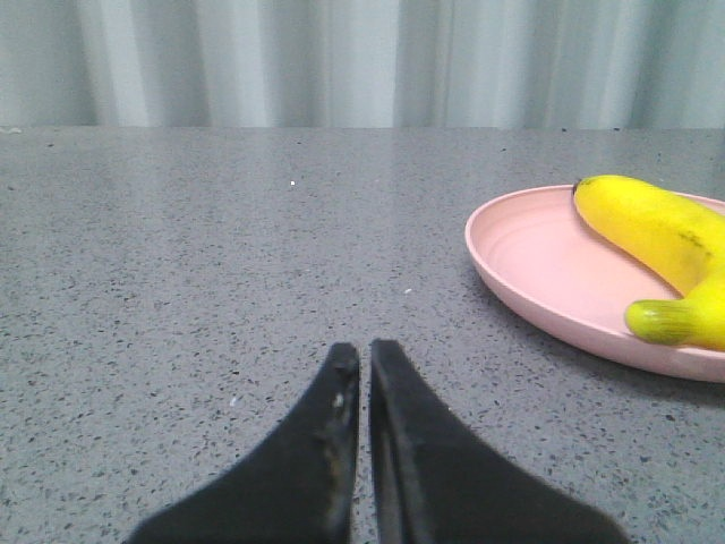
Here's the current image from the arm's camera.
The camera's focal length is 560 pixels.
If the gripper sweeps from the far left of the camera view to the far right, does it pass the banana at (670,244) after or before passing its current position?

after

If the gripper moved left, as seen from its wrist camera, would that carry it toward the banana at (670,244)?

no

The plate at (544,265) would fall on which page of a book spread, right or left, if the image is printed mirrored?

left

